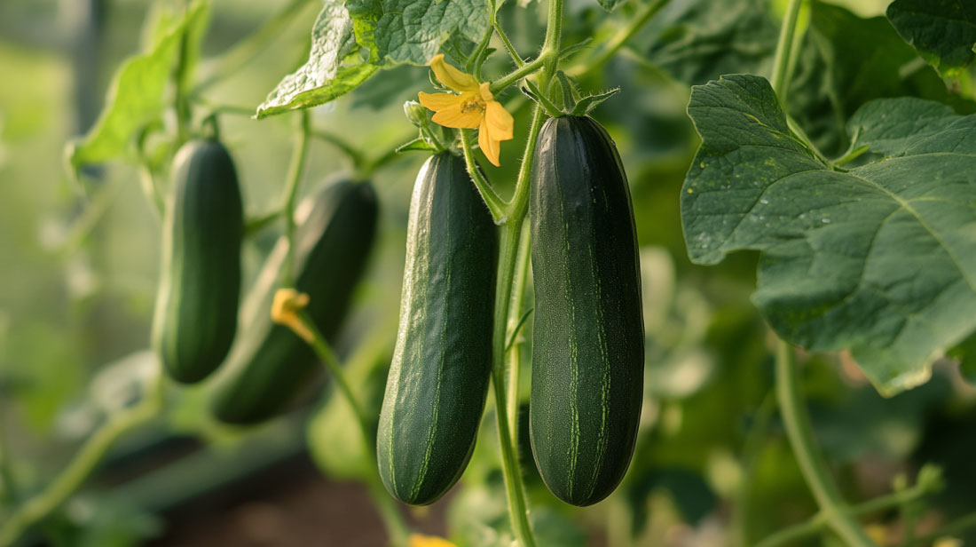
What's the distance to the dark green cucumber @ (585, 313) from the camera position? Approximately 49.6 centimeters.
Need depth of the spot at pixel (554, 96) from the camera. The depth is 51.3 centimeters.
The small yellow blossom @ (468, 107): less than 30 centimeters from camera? no
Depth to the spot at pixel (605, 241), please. The spot at pixel (605, 241) sits about 49.8 centimeters away.
